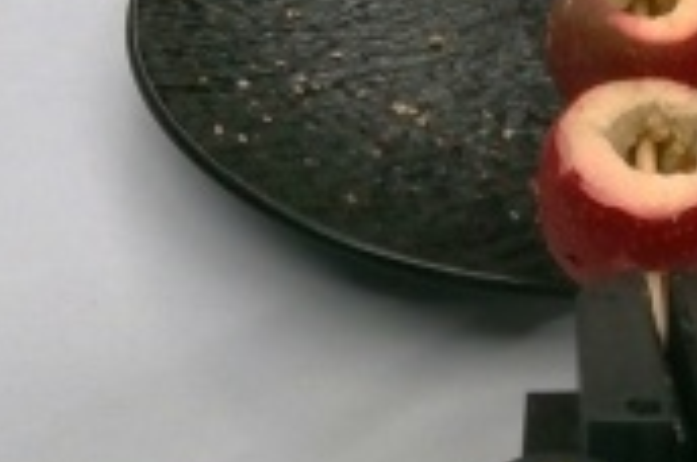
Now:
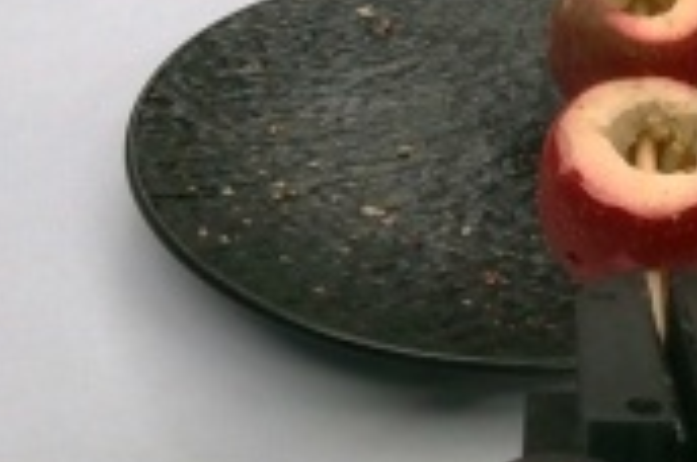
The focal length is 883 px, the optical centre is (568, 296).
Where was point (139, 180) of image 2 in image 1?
[144, 68]
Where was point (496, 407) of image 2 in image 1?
[548, 333]
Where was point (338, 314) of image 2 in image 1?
[372, 226]
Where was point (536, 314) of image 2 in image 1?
hidden
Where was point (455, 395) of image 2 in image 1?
[500, 317]
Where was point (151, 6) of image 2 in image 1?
out of view
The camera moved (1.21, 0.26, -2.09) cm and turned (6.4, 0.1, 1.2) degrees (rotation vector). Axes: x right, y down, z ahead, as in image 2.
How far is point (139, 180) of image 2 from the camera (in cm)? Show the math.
In image 1: (144, 68)
Lens distortion: small
Corrected for the turn = (144, 68) rotated by (-6.4, -0.1, -1.2) degrees = (148, 179)
Shift in x = 148 - 139 = 9 px, too small to triangulate
Depth by eye ≈ 21.9 cm
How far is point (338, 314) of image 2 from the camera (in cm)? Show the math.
In image 1: (372, 226)
Lens distortion: small
Corrected for the turn = (372, 226) rotated by (-6.4, -0.1, -1.2) degrees = (370, 329)
Shift in x = 370 - 338 = 32 px
Pixels from centre = 370 - 568 = -198 px
Depth = (focal length * move right - pixels from centre * move ahead) / shift = (883 * 1.21 - (-198) * (-2.09)) / 32 = (1068.43 - 413.82) / 32 = 654.61 / 32 = 20.5 cm
